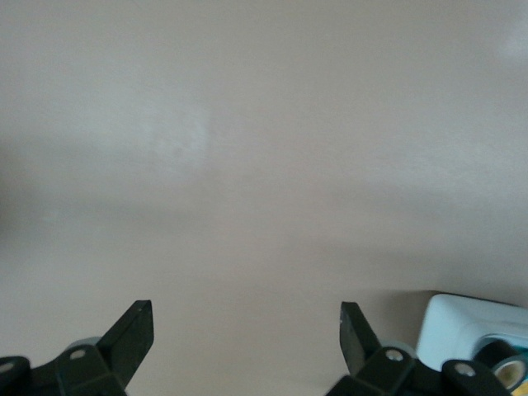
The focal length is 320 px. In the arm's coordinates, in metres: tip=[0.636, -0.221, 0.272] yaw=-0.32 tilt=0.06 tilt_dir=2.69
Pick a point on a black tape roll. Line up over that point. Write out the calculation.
Black tape roll: pixel (503, 359)
Spot straight below the gripper: (270, 231)
Error right in the image ≈ 0.219 m
Error up in the image ≈ -0.097 m
Image right, in the arm's axes = (cos(yaw), sin(yaw)) = (cos(-0.32), sin(-0.32)) = (0.949, -0.315)
Image up, in the arm's axes = (-sin(yaw), cos(yaw)) = (0.315, 0.949)
Move = error right × image right + error up × image up = 0.219 × (0.949, -0.315) + (-0.097) × (0.315, 0.949) = (0.177, -0.161) m
New position = tip + move = (0.636, -0.221) + (0.177, -0.161) = (0.813, -0.382) m
Distance to move = √(0.177² + (-0.161)²) = 0.239 m
Lined up before the move (within 0.02 m)? 0.239 ≥ 0.02, so no
